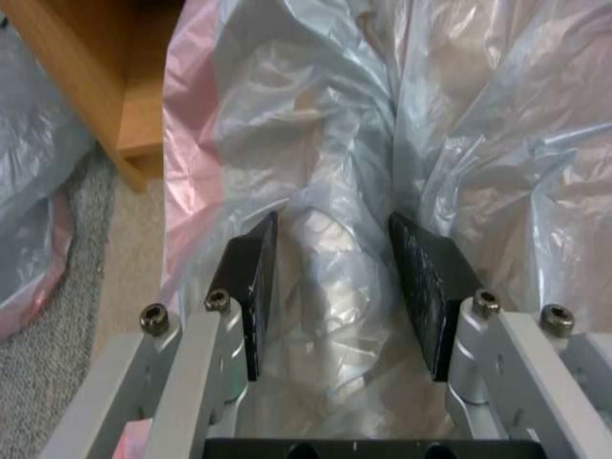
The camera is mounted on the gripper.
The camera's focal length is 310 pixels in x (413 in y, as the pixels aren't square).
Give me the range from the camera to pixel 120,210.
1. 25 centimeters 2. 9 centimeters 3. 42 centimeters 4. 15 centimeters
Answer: 3
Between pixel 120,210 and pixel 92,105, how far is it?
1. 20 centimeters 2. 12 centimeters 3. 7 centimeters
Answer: 2
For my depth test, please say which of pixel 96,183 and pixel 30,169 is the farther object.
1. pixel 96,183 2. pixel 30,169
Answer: 1
